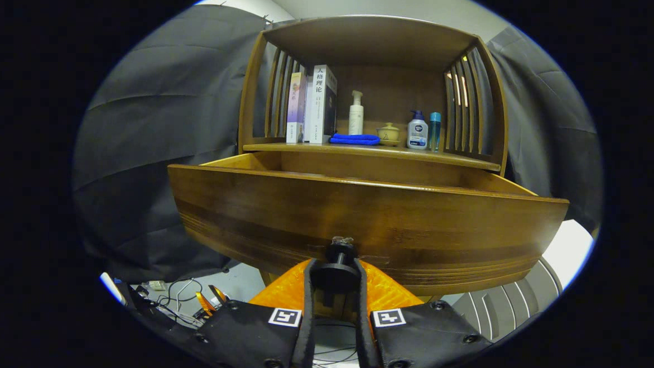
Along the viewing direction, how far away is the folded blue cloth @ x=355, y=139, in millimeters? 478 mm.
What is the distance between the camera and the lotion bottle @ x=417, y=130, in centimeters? 47.9 cm.
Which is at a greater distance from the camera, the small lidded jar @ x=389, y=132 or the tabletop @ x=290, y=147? The small lidded jar.
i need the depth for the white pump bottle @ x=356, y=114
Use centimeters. 51.5 cm.
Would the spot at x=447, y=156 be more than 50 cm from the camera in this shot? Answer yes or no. No.
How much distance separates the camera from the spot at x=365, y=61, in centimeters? 51.2 cm.
